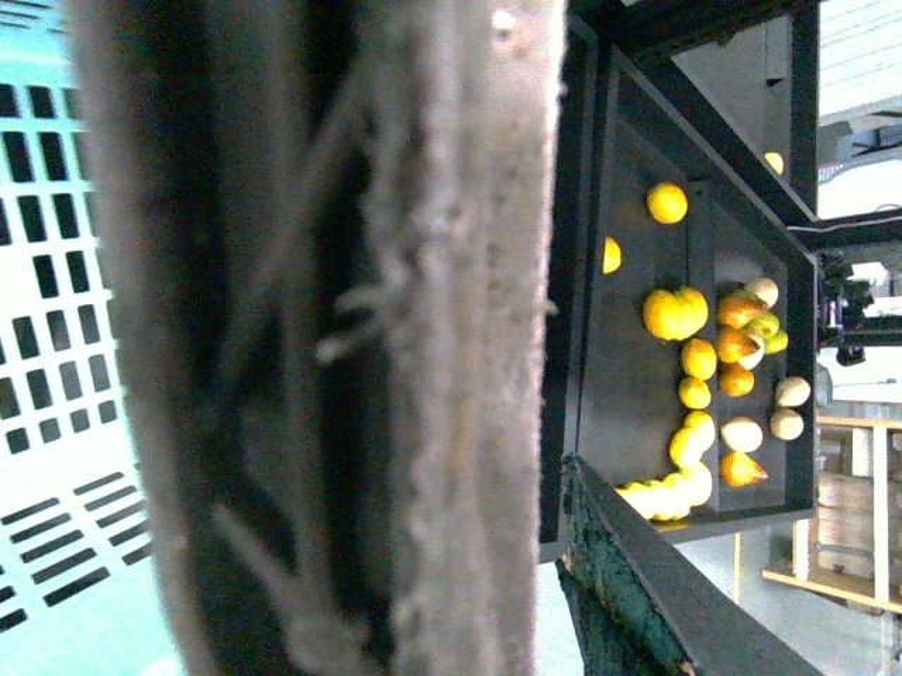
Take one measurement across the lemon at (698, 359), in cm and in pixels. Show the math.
True size ≈ 6.3 cm
Opposite edges: (681, 359), (716, 359)
Size in the image = 716 - 681 = 35 px
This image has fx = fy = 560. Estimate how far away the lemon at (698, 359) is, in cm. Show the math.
Depth = focal length · true size / size in the image = 560 · 6.3 / 35 = 100.8 cm
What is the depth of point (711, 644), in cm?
6.1
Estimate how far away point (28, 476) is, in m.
0.261
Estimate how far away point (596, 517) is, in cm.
8.2
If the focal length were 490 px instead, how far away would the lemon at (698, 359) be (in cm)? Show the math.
Depth = focal length · true size / size in the image = 490 · 6.3 / 35 = 88.2 cm
